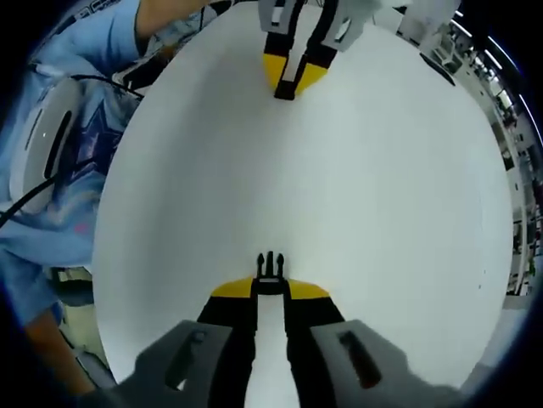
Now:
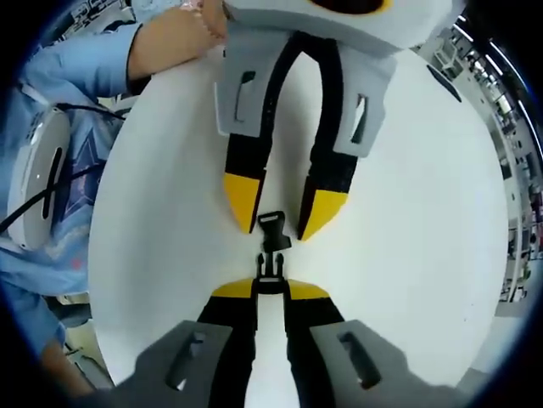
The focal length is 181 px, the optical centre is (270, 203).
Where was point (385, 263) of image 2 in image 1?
[392, 199]
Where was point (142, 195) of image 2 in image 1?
[165, 140]
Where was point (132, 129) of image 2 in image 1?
[156, 95]
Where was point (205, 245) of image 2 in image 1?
[223, 173]
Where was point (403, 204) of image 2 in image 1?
[400, 151]
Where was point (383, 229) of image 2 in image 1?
[384, 168]
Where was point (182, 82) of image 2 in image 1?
[202, 60]
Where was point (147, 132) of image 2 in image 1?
[171, 95]
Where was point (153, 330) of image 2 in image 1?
[157, 275]
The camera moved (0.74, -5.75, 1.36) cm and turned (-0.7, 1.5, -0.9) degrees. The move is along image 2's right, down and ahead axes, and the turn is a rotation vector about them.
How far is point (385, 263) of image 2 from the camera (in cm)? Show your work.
Match in image 1: (392, 199)
Lens distortion: too large to triangulate
Depth by eye ≈ 13.0 cm
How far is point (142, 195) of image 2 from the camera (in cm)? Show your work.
Match in image 1: (165, 140)
Lens distortion: too large to triangulate
Depth by eye ≈ 13.0 cm
